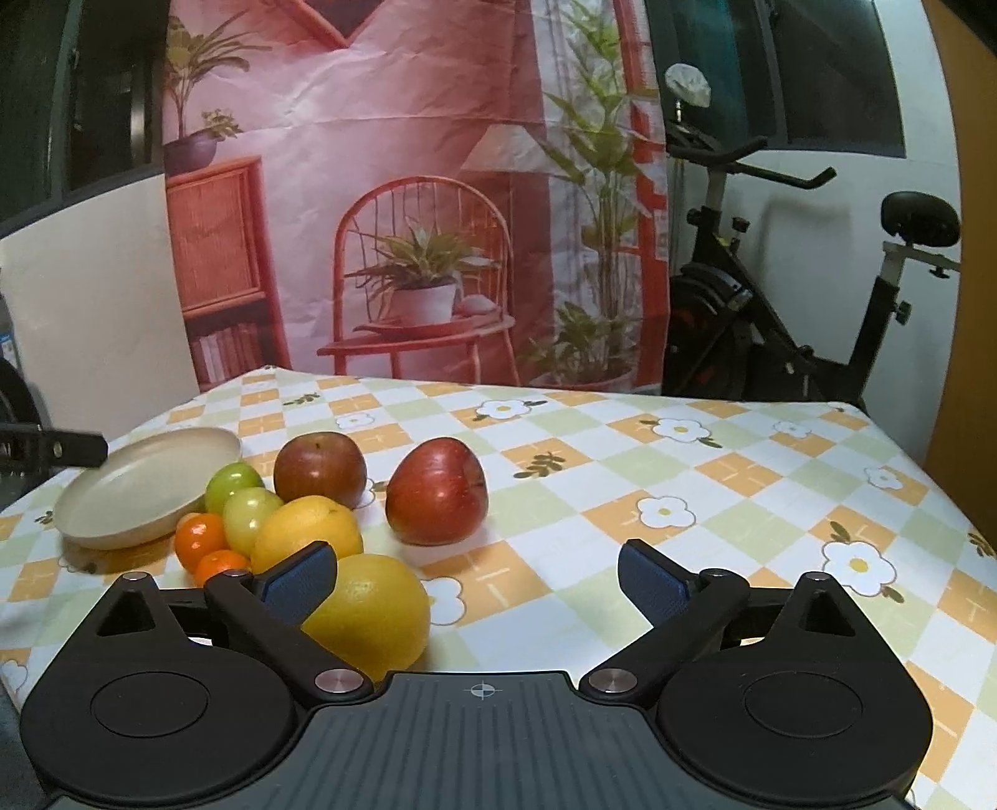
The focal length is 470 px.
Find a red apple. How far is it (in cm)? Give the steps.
Pixel: (437, 493)
Endpoints: (425, 442), (444, 543)
Size in pixels = sqrt((444 - 425)**2 + (543 - 442)**2) = 103 px
Real size ~ 6.0 cm
Depth = focal length * real size / size in pixels = 470 * 6.0 / 103 = 27.4 cm
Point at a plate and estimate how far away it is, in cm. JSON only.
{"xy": [129, 501], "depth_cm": 32.9}
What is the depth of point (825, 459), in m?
0.324
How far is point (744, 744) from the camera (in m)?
0.039
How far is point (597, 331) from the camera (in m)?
1.197
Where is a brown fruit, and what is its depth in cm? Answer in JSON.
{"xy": [323, 462], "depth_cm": 28.5}
